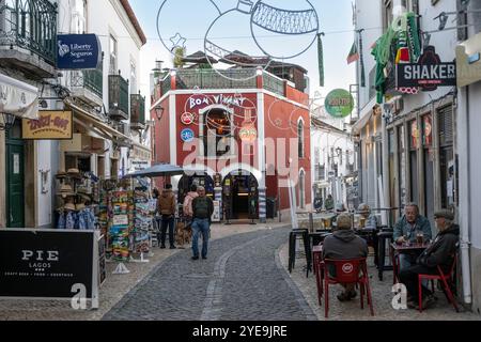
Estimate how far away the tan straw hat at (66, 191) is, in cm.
1150.8
